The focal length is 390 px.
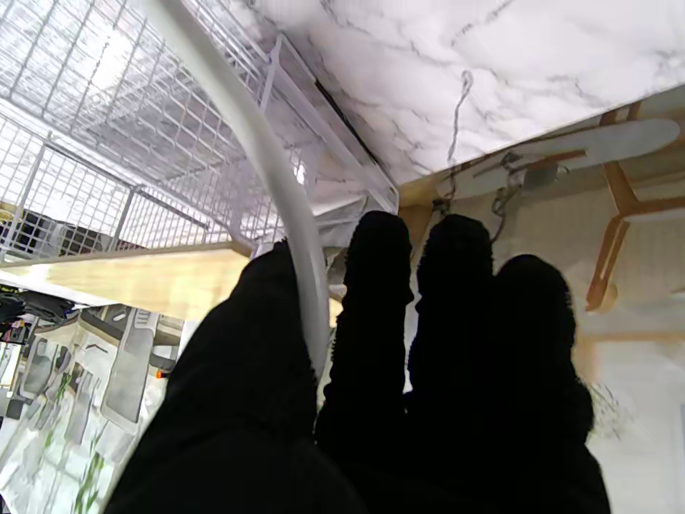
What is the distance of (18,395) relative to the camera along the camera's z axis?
2.618 m

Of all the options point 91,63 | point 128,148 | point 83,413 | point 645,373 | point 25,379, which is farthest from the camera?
point 25,379

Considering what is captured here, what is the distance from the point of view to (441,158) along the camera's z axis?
0.436 m

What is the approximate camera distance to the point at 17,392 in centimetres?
267.5

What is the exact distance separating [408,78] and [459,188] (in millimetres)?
495

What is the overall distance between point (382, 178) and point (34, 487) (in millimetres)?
2414

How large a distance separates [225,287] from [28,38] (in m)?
0.281

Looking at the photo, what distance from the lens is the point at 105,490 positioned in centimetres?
140.0

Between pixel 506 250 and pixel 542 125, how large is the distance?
11.75 inches

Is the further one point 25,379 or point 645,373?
point 25,379

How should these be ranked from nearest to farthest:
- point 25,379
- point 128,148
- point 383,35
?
point 383,35, point 128,148, point 25,379

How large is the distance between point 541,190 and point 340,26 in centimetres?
49.4

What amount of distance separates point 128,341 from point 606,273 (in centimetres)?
178.7

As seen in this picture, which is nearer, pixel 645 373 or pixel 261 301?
pixel 261 301

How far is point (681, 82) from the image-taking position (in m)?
0.297

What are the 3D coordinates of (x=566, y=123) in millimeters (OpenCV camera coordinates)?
(205, -122, 357)

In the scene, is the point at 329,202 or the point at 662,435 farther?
the point at 329,202

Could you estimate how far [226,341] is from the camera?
0.073 m

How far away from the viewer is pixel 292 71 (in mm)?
345

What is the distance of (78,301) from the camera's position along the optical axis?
1910 millimetres

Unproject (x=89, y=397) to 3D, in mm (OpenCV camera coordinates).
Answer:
(-1166, 647, 1785)

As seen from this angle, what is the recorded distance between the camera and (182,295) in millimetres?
418

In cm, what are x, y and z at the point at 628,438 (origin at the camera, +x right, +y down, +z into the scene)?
(30.3, 19.2, 39.5)
